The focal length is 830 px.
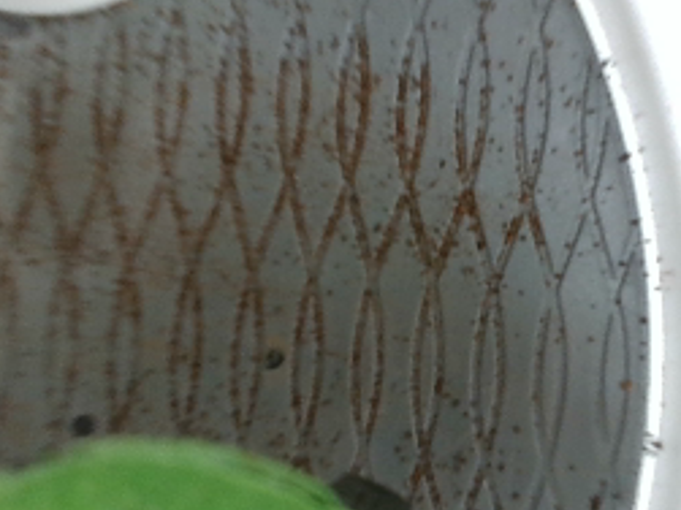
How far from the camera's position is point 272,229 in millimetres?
137

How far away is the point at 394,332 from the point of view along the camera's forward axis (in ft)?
0.448

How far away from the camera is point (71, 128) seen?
0.456 feet

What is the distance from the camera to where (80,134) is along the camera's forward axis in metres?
0.139

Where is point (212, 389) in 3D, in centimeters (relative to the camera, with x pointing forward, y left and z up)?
(13.7, 2.1, -2.2)

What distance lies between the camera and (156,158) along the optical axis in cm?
13.8

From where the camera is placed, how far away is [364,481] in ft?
0.447

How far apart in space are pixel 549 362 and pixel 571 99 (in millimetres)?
44

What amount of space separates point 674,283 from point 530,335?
0.96 inches

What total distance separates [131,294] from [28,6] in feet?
0.160

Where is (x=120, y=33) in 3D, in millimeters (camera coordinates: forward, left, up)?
(139, 36, 36)

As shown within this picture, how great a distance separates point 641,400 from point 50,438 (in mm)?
96

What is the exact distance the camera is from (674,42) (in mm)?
126

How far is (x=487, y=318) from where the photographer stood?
13.6 centimetres

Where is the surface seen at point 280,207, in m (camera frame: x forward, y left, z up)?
(0.137, 0.010, 0.008)

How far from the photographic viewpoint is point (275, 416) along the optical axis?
13.7 cm

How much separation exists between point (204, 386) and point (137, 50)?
5.6cm
